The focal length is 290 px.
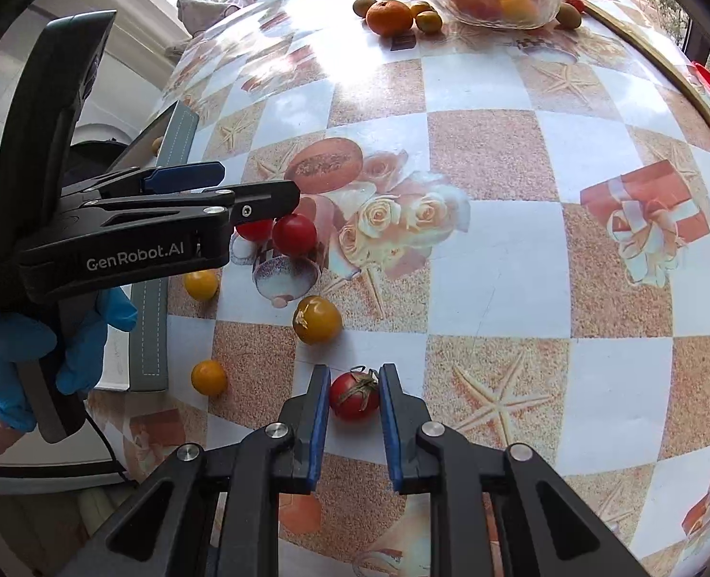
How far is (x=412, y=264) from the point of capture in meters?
0.13

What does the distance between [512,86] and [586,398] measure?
0.584 feet

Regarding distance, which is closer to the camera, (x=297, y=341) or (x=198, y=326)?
(x=297, y=341)

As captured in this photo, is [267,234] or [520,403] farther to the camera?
[267,234]

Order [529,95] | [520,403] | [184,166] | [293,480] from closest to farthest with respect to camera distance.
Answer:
[293,480], [520,403], [529,95], [184,166]

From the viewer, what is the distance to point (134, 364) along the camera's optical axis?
0.16 m

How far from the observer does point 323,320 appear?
0.13m

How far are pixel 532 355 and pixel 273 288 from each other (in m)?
0.14

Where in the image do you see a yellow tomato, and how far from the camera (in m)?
(317, 319), 0.128 m

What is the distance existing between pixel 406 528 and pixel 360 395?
0.251 ft

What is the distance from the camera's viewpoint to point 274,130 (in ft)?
0.64

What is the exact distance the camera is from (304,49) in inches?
8.40

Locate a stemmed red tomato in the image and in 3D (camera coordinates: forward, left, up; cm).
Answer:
(355, 396), at (10.5, 0.0, -4.0)

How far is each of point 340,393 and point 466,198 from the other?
0.10 meters

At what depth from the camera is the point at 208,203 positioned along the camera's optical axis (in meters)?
0.10

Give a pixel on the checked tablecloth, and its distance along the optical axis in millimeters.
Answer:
[494,271], 119 millimeters

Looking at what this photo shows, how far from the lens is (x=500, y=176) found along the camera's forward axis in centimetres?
12.5

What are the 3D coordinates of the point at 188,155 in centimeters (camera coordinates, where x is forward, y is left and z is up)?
(23.8, 16.6, 13.5)

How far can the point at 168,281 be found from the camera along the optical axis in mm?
205

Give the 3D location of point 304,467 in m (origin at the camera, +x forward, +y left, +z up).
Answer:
(0.062, 0.012, -0.044)
